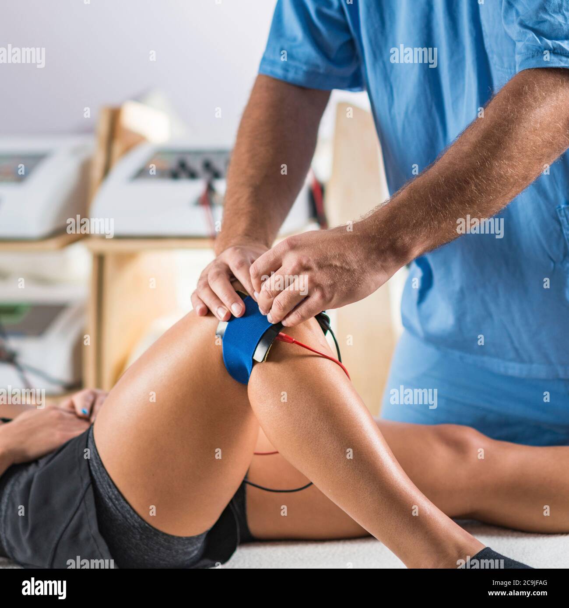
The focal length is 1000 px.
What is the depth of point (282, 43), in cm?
167.5
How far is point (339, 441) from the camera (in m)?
1.239
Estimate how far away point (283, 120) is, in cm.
168.2
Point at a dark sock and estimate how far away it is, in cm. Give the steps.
Location: (493, 557)
Edge pixels: (461, 566), (533, 568)
Size in pixels = √((533 - 461)² + (568 - 566)²) = 72 px
Actual size ≈ 9.0 cm
Distance = focal length × actual size / size in pixels = 1000 × 9.0 / 72 = 125.0 cm
